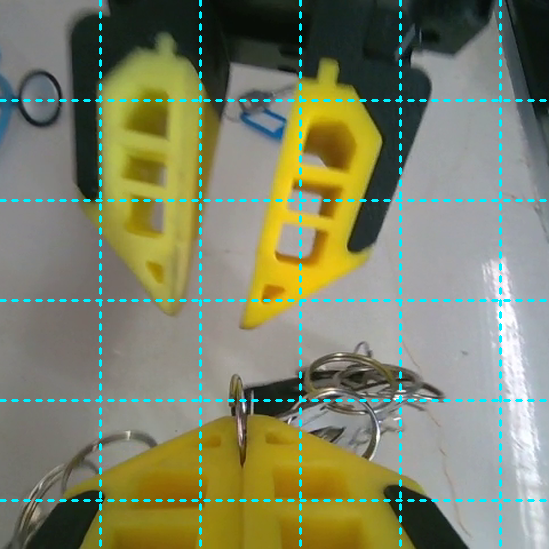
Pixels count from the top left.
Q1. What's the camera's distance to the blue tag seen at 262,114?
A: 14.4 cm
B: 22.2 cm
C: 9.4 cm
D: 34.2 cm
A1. D: 34.2 cm

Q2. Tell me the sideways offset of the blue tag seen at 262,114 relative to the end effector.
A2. right 1.5 cm

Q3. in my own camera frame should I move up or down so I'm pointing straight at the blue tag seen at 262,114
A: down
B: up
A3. B: up

